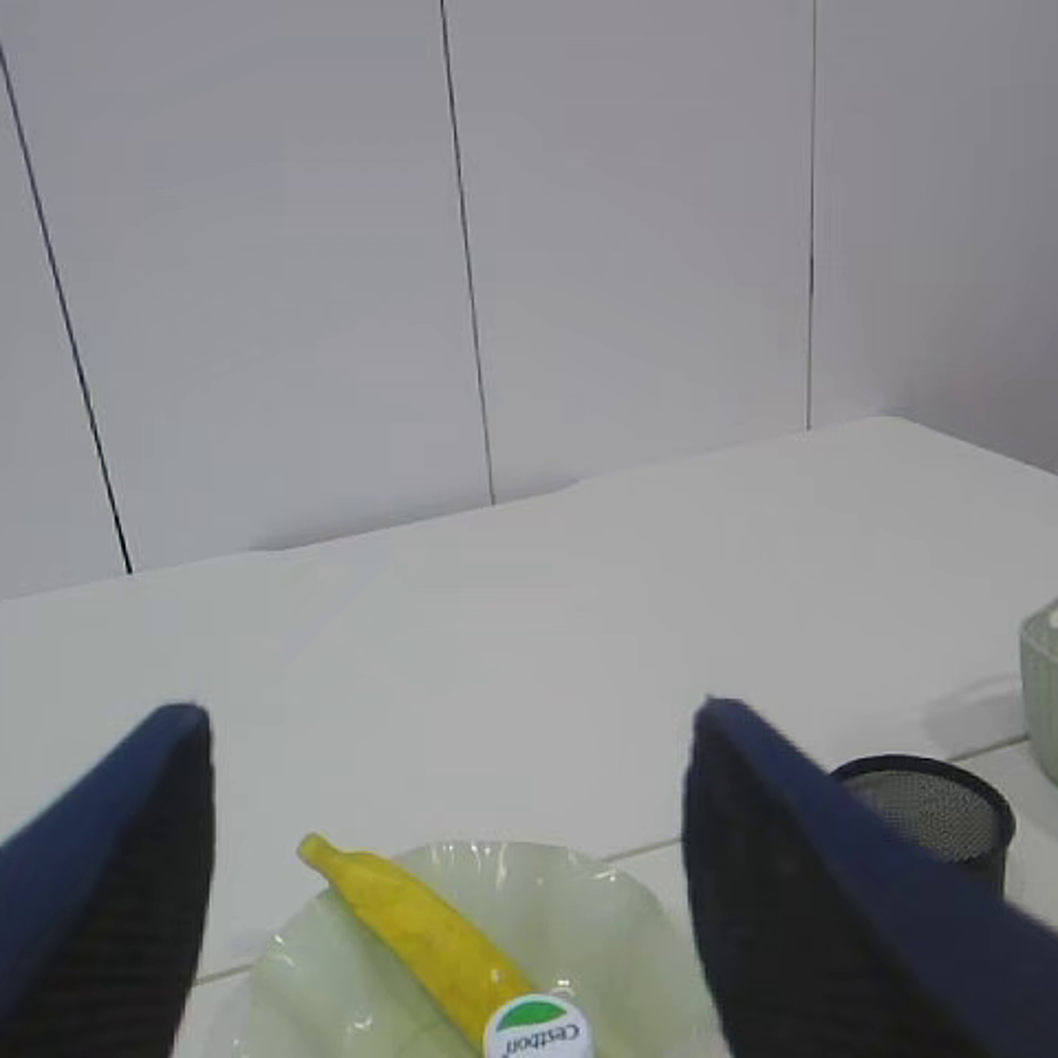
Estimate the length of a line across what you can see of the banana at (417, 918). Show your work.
Actual span ~ 3.4 cm
Endpoints: (388, 946), (440, 898)
Span in the image = sqrt((440 - 388)**2 + (946 - 898)**2) = 71 px
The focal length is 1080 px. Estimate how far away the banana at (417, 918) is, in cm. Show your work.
Depth = focal length * actual span / span in the image = 1080 * 3.4 / 71 = 51.7 cm
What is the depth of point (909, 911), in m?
0.078
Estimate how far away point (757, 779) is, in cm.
9.8
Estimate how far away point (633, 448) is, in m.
1.214
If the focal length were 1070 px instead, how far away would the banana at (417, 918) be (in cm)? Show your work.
Depth = focal length * actual span / span in the image = 1070 * 3.4 / 71 = 51.2 cm
